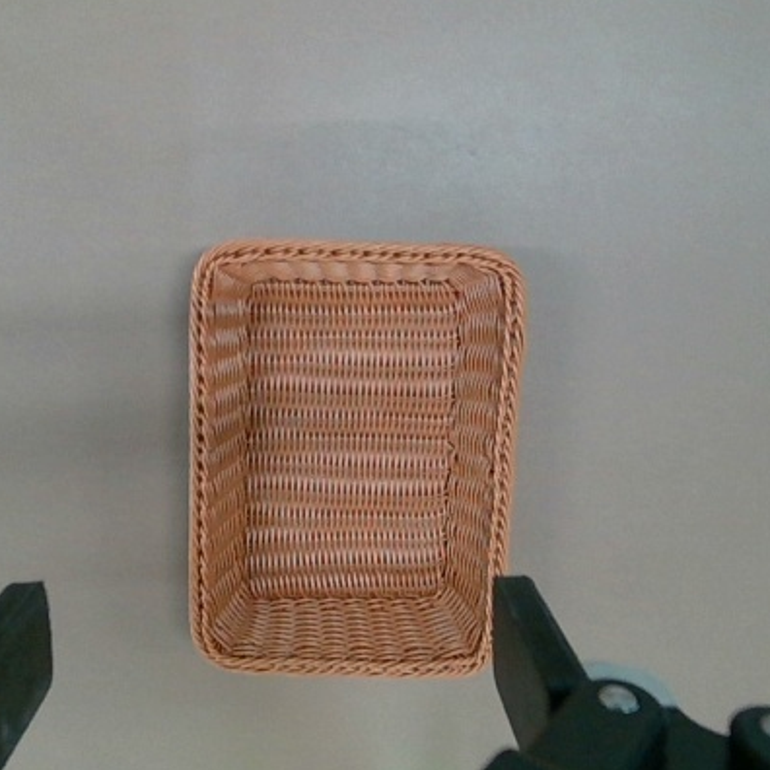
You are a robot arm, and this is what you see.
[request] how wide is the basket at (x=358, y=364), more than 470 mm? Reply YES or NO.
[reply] NO
